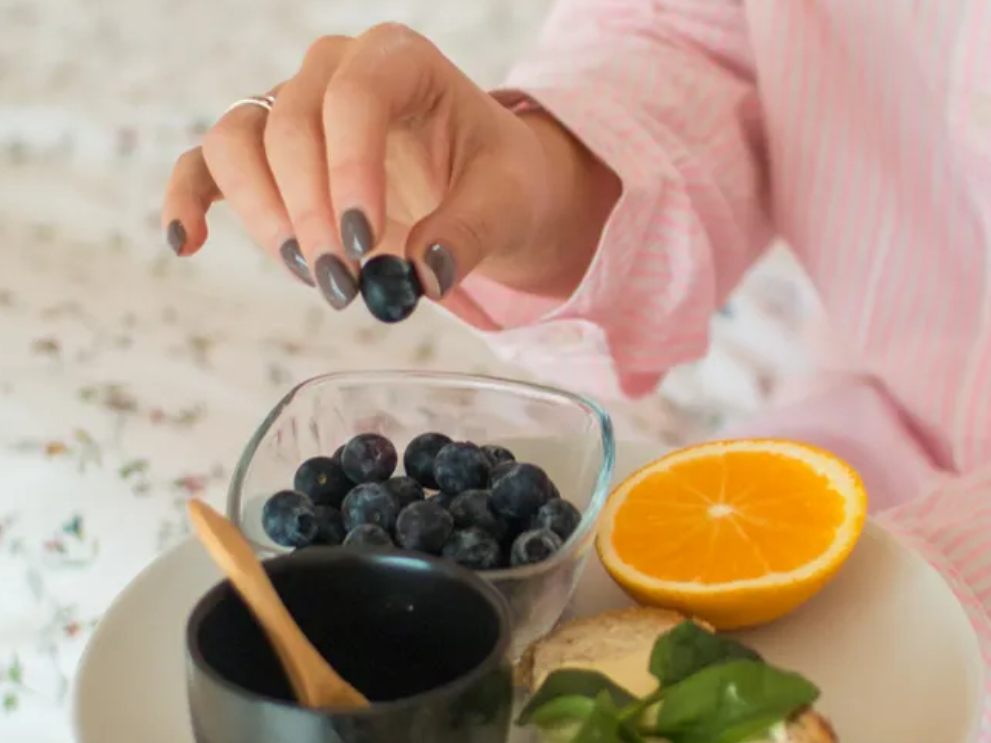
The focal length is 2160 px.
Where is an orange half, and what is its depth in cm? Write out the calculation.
Location: (730, 528)
Opposite edges: (599, 551), (867, 507)
Size in pixels = √((867 − 599)² + (551 − 507)²) = 272 px
Real size ≈ 7.8 cm
Distance from the camera = focal length × real size / size in pixels = 2160 × 7.8 / 272 = 61.9 cm
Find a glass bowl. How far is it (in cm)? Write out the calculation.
Location: (462, 418)
Opposite edges: (263, 421), (606, 495)
Size in pixels = √((606 − 263)² + (495 − 421)²) = 351 px
Real size ≈ 10.4 cm
Distance from the camera = focal length × real size / size in pixels = 2160 × 10.4 / 351 = 64.0 cm
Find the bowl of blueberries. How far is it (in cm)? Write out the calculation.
Location: (436, 478)
Opposite edges: (244, 453), (603, 504)
Size in pixels = √((603 − 244)² + (504 − 453)²) = 363 px
Real size ≈ 10.1 cm
Distance from the camera = focal length × real size / size in pixels = 2160 × 10.1 / 363 = 60.1 cm
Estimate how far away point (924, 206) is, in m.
0.81
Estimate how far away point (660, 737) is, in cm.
52.7
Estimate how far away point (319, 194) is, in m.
0.60
